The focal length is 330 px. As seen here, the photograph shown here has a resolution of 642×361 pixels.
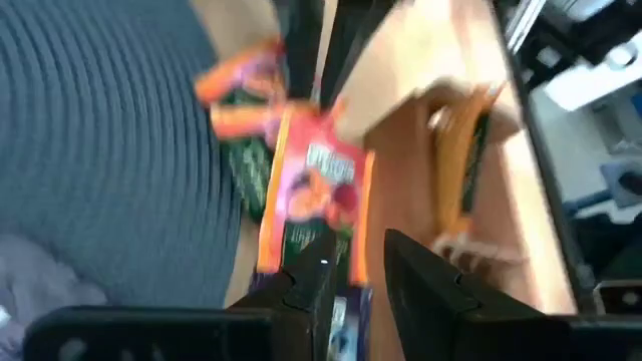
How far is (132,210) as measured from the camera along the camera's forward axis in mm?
130

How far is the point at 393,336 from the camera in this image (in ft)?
0.482

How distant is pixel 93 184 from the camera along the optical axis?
0.126 meters

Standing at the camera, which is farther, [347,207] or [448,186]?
[347,207]

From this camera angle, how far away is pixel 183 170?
14.5cm

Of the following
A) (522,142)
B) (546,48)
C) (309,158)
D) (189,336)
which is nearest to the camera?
(189,336)

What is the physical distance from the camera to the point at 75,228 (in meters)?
0.118

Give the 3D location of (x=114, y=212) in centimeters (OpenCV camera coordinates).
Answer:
(-8.2, 1.1, 12.7)

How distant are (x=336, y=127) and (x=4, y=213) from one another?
6.22 inches

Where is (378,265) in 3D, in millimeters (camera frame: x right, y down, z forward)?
(28, 43, 169)

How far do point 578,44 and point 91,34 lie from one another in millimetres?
671

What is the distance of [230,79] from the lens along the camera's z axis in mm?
173

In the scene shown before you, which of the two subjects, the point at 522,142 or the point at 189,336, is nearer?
the point at 189,336

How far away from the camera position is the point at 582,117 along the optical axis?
2.783 metres

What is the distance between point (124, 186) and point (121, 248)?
1.00 inches

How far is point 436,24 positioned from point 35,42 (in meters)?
0.326

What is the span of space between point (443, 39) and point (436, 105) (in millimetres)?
195

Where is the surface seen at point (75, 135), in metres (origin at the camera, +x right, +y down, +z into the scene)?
(-0.099, -0.019, 0.128)

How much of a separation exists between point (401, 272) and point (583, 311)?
28.8 centimetres

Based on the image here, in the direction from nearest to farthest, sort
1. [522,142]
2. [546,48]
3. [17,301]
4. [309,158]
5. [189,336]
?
1. [189,336]
2. [17,301]
3. [309,158]
4. [522,142]
5. [546,48]

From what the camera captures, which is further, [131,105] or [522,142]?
[522,142]

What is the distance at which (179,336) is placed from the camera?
0.035m

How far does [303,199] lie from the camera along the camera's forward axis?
15.8 centimetres
